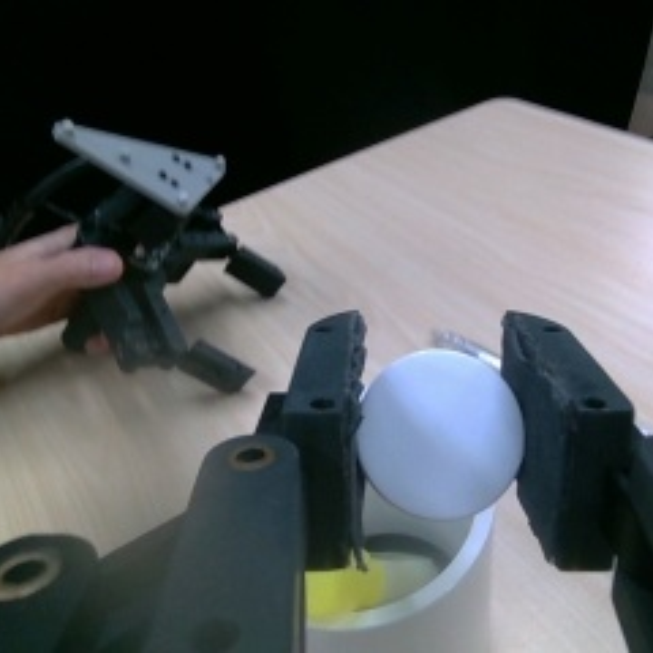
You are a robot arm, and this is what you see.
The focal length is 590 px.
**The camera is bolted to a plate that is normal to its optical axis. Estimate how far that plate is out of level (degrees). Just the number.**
52

